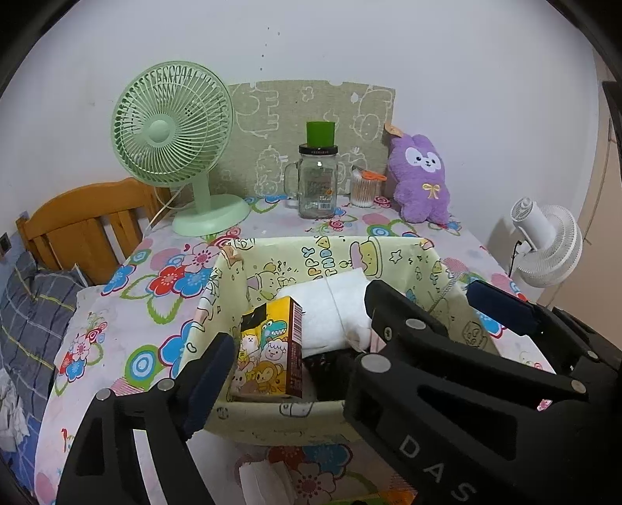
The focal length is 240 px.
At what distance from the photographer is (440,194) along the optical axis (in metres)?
0.445

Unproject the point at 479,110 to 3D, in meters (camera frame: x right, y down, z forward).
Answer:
(0.451, -0.401, 0.448)

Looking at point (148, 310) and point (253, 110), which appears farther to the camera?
point (253, 110)

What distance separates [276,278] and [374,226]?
279 mm

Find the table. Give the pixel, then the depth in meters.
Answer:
(126,312), 0.255 meters

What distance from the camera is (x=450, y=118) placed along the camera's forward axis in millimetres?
474

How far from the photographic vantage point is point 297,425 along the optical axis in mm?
91

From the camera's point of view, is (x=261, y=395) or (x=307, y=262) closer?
(x=261, y=395)

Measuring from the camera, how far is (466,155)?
1.729 feet

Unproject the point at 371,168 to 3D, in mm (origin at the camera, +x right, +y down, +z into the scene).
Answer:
(148, -209, 554)

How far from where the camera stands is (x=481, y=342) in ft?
0.405

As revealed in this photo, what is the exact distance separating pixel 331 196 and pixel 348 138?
7.23 inches

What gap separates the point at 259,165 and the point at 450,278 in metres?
0.490

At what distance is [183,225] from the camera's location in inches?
16.73

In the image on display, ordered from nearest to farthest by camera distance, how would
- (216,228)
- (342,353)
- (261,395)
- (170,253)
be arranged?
(261,395)
(342,353)
(170,253)
(216,228)

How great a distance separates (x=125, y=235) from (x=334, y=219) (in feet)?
1.983

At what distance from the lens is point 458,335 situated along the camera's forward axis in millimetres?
147

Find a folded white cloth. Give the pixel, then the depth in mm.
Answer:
(330, 308), 190 mm

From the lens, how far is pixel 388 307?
0.095 meters
